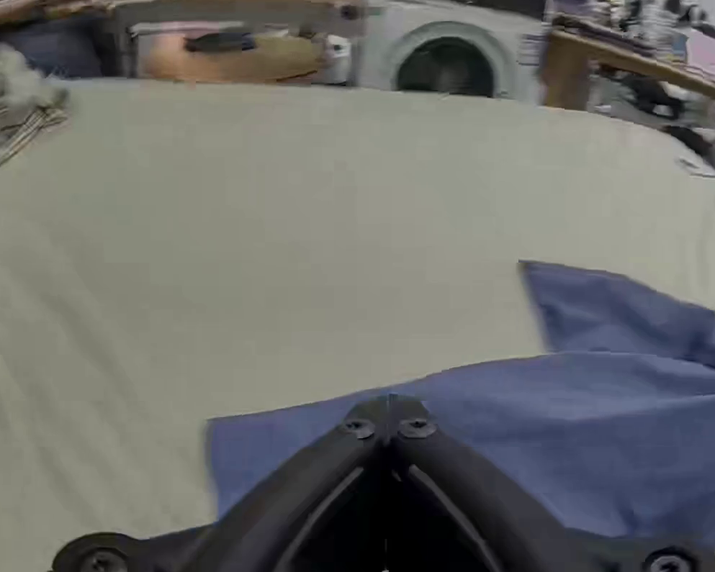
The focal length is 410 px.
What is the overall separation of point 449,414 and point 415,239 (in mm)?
224

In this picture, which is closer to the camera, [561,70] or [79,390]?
[79,390]

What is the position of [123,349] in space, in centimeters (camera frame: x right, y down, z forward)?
(-18.8, 5.7, 29.9)

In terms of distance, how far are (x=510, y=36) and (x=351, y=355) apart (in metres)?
1.191

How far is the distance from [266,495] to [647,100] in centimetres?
446.5

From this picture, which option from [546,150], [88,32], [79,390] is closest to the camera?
[79,390]

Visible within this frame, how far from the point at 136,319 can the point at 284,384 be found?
5.55 inches

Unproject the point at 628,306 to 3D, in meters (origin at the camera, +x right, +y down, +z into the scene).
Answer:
(0.278, 0.031, 0.365)

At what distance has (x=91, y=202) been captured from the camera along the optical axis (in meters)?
0.423

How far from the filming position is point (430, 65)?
1146mm

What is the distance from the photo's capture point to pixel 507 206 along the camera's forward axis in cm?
51.7

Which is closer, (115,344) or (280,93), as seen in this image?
(115,344)

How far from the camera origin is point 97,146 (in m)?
0.521

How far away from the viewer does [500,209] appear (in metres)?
0.505

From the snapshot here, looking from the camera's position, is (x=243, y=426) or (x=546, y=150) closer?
(x=243, y=426)

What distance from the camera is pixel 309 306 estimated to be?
0.360 metres

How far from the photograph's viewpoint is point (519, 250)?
450mm

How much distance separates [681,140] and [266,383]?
1.854 m

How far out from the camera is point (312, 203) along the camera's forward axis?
472 mm

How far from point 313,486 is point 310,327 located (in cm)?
26.6

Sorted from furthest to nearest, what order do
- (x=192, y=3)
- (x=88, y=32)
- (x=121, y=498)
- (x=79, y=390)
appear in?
(x=88, y=32), (x=192, y=3), (x=79, y=390), (x=121, y=498)

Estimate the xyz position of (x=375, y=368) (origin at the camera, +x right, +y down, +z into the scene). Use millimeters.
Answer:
(14, 65, 322)

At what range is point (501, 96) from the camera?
3.986 feet
